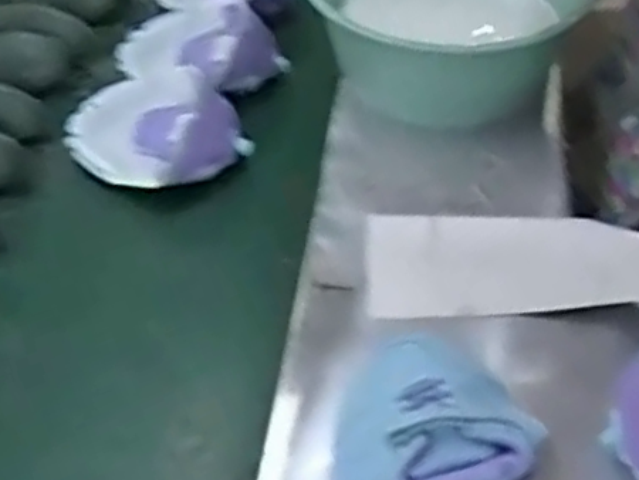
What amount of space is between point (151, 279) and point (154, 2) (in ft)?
1.58

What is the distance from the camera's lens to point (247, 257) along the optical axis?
34.06 inches

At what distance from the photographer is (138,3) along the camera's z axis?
1235 millimetres

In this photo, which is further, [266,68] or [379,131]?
[266,68]

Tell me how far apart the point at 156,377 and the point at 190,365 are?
30 millimetres

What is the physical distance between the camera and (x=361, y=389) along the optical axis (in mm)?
693

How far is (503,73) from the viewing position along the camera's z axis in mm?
907

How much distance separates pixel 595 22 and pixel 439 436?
0.72 metres

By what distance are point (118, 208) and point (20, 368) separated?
0.670 ft

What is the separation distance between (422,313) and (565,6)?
0.45 meters

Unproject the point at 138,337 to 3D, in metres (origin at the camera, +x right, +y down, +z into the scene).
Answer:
(-0.160, 0.086, 0.817)

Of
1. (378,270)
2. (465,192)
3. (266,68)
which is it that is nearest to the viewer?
(378,270)

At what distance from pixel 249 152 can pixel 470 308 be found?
12.56 inches

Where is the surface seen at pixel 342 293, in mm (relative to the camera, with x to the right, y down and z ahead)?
(21, 47, 802)

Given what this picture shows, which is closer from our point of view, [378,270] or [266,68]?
[378,270]

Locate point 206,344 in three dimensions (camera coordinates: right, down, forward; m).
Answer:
(-0.098, 0.092, 0.803)

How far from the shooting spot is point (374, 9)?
1049 millimetres

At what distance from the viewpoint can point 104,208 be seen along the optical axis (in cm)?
92.4

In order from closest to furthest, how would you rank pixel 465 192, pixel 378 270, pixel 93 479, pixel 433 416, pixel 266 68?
pixel 433 416 → pixel 93 479 → pixel 378 270 → pixel 465 192 → pixel 266 68

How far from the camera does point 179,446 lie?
2.388 ft

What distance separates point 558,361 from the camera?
711mm

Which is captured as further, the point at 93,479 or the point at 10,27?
the point at 10,27

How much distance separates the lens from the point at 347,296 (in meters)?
0.80
